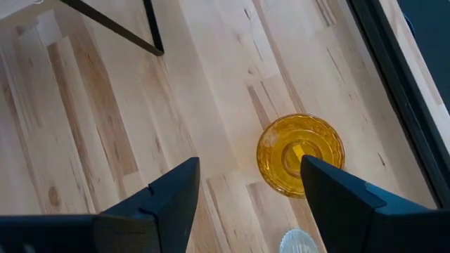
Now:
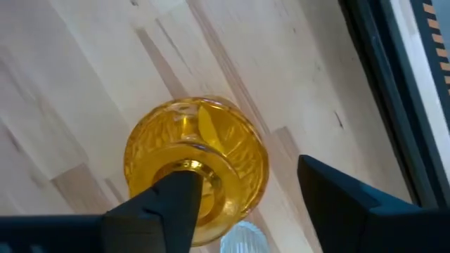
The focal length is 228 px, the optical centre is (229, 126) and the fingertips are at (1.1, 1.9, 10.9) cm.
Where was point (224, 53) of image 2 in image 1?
[300, 104]
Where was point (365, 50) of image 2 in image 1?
[400, 111]
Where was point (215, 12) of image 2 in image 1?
[297, 80]
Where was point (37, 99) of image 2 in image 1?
[179, 120]
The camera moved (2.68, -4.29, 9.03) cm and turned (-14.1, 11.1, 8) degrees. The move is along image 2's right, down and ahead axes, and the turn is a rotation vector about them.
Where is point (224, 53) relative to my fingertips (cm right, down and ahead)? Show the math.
Same point in image 1: (300, 104)
Lens distortion: small
Without the rotation = (300, 104) rotated by (14.1, -11.1, -8) degrees = (249, 40)
Parallax in x = 249 - 224 = 25 px
Pixels from centre = 249 - 229 = 20 px
Depth = (focal length * move right - pixels from centre * move ahead) / parallax = (228 * 2.68 - 20 * 9.03) / 25 = (611.04 - 180.6) / 25 = 430.44 / 25 = 17.2 cm
Right of the camera = (x - centre x) * depth / focal length = (224 - 229) * 17.2 / 228 = -0.4 cm
Down from the camera = (y - centre y) * depth / focal length = (53 - 126) * 17.2 / 228 = -5.5 cm
From the fingertips = (right, down, depth) - fingertips = (-0.4, -5.5, 17.2) - (1.1, 1.9, 10.9) = (-1.5, -7.4, 6.3) cm
Would the fingertips close on that exact spot? no
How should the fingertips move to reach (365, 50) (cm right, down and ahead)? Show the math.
Same point in image 1: (400, 111)
Lens distortion: small, but the shift is too small to rely on once the turn is undone
Depth by eye: about 16.2 cm
Right of the camera: about 9.8 cm
Down from the camera: about -5.5 cm
From the fingertips = (right, down, depth) - fingertips = (9.8, -5.5, 16.2) - (1.1, 1.9, 10.9) = (8.7, -7.4, 5.3) cm
Would the fingertips close on that exact spot? no
